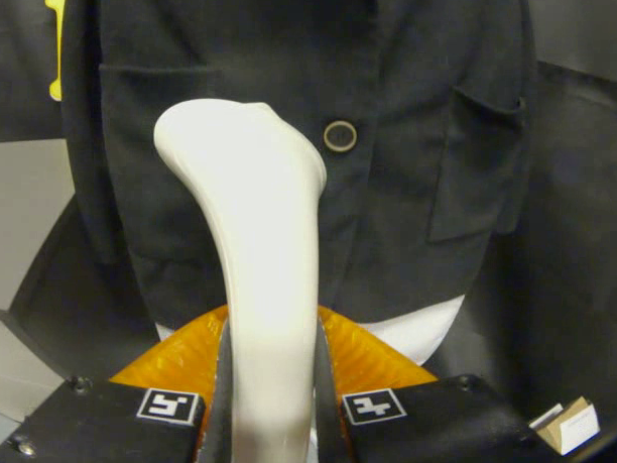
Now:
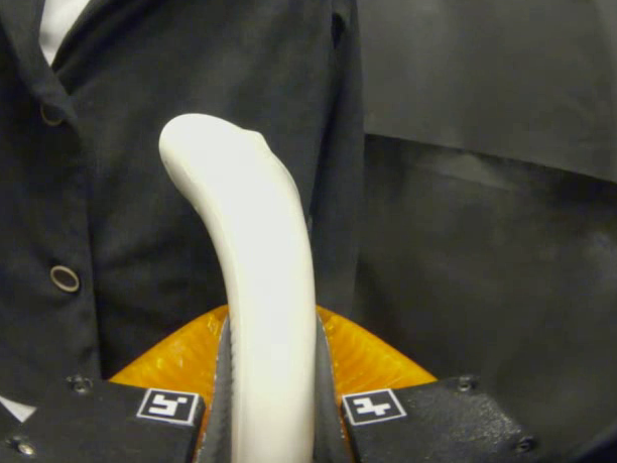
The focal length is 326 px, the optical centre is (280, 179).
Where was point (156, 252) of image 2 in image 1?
[428, 113]
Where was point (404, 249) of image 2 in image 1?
[542, 164]
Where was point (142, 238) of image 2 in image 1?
[419, 99]
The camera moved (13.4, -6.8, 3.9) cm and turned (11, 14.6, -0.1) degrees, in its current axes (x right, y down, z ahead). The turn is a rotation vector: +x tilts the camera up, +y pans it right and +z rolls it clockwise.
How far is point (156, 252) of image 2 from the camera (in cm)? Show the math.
In image 1: (428, 113)
Lens distortion: too large to triangulate
Estimated depth ≈ 20.5 cm
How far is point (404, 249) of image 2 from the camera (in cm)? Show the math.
In image 1: (542, 164)
Lens distortion: too large to triangulate
Estimated depth ≈ 48.6 cm
